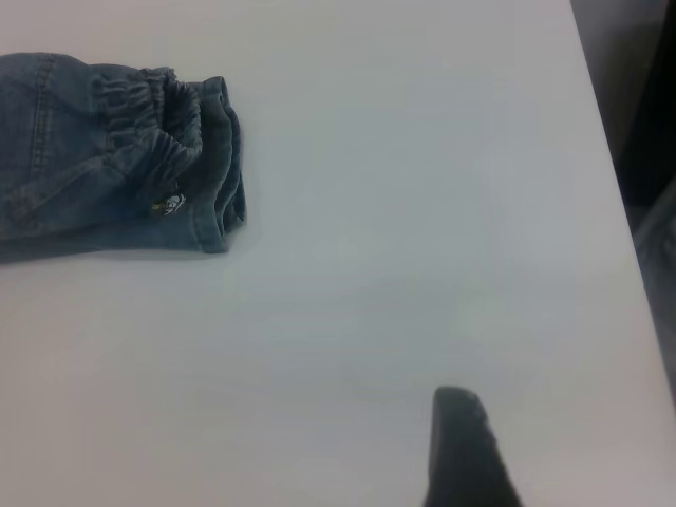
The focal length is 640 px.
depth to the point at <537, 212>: 50.1 cm
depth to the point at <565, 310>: 45.2 cm
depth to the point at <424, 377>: 43.0 cm
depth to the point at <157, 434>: 42.2 cm
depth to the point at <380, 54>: 61.7 cm
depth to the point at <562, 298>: 45.7 cm
